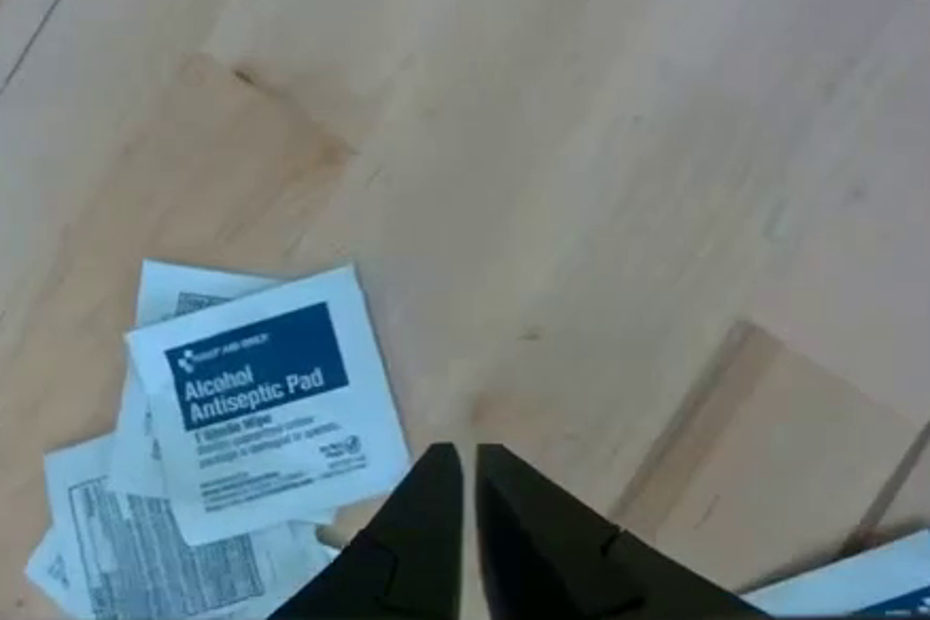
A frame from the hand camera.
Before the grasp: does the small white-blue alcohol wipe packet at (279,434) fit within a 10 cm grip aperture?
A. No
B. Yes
B
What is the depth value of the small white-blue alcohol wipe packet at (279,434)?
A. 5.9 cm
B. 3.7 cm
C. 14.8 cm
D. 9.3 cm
C
